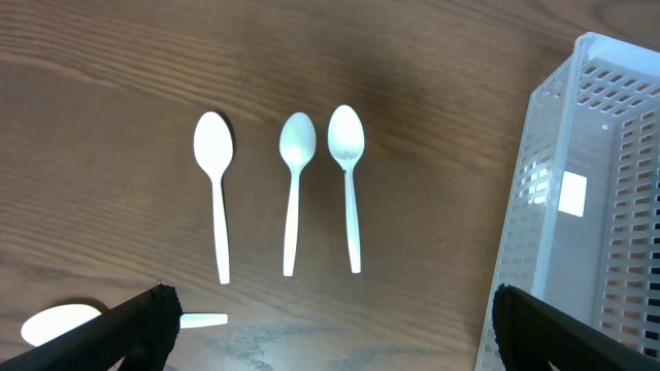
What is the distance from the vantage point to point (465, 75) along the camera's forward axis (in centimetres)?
38.3

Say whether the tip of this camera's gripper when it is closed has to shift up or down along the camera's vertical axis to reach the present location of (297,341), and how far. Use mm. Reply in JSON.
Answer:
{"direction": "down", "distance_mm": 111}

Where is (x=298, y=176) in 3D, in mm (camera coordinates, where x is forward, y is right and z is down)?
(342, -34, -9)

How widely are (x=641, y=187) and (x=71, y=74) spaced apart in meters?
0.59

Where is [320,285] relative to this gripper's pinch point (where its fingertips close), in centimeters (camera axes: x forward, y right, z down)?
(22.7, -1.1, 6.2)

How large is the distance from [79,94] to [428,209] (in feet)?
1.26

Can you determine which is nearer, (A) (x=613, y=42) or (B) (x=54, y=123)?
(A) (x=613, y=42)

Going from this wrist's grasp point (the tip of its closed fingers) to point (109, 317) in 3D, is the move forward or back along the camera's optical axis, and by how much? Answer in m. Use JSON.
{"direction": "back", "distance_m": 0.023}

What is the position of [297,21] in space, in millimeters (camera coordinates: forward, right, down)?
(386, -40, -191)

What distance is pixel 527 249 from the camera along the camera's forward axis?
0.928ft

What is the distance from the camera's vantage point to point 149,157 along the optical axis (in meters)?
0.34

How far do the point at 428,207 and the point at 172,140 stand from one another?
0.895ft

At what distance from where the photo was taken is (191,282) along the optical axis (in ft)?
1.03

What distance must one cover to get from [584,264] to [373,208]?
0.730 feet

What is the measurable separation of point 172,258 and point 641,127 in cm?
49.3

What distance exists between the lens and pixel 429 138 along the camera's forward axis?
36.2 cm

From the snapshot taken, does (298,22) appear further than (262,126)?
Yes

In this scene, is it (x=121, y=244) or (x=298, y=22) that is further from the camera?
(x=298, y=22)

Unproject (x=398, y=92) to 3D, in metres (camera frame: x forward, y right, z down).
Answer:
(0.373, 0.074, -0.104)

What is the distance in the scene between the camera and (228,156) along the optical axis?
338mm

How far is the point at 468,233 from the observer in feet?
1.12

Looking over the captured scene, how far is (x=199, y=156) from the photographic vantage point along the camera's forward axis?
0.34 meters

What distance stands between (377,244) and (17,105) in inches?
15.66

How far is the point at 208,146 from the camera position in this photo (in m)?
0.34

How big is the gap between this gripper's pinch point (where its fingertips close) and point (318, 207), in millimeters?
244
